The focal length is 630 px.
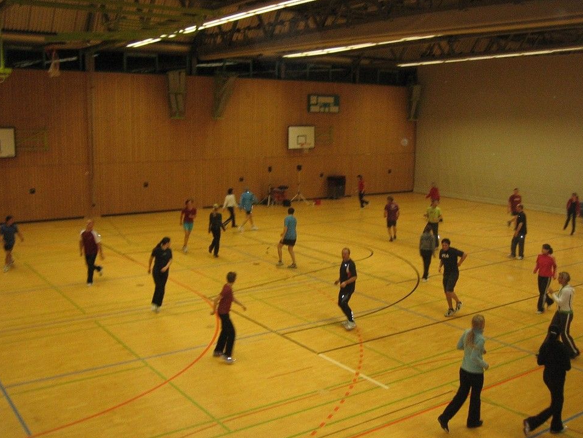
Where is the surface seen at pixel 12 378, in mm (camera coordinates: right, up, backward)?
(-4466, -2554, -10078)

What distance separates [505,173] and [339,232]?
1301cm

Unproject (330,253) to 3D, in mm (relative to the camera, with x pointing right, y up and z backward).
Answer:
(1231, -1077, -19888)

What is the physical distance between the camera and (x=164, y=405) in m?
9.17

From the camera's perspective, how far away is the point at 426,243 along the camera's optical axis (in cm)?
1593

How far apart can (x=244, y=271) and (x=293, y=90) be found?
52.8ft

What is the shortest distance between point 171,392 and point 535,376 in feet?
19.7

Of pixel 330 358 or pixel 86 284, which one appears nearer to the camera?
pixel 330 358

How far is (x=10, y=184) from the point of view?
24.1 metres

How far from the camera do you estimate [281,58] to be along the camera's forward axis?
1211 inches

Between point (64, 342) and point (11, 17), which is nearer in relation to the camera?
point (64, 342)

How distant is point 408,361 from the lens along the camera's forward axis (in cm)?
1099

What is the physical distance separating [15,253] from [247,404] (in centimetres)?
1287

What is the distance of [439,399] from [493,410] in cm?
79

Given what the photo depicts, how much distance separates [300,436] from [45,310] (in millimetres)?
7732

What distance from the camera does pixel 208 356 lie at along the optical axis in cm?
1116

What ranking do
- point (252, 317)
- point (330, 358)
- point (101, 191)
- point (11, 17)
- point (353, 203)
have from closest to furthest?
point (330, 358) < point (252, 317) < point (11, 17) < point (101, 191) < point (353, 203)

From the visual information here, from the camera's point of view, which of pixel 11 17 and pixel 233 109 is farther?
pixel 233 109

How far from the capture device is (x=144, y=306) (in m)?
14.1

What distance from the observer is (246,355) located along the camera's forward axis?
1121 cm

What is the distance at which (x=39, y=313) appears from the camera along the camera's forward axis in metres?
13.4

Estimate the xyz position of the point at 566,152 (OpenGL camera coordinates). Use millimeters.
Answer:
(12932, 3111, -29468)

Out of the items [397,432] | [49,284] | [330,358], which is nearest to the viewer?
[397,432]
